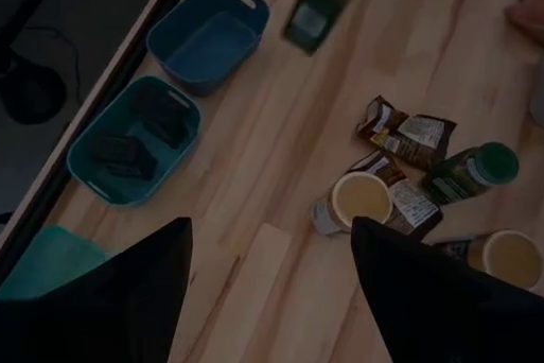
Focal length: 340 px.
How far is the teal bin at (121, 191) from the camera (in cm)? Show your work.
Physical size ≈ 15.7 cm
Edges: (94, 191), (179, 91)
Size in the image = √((179 − 94)² + (191 − 91)²) = 131 px
Distance from the camera = focal length × physical size / size in the image = 340 × 15.7 / 131 = 40.7 cm
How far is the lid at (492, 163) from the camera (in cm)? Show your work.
Physical size ≈ 4.3 cm
Edges: (475, 163), (518, 163)
Size in the image = 518 − 475 = 43 px
Distance from the camera = focal length × physical size / size in the image = 340 × 4.3 / 43 = 34.0 cm
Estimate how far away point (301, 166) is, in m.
0.456
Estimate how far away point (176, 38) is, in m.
0.483
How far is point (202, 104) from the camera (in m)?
0.478
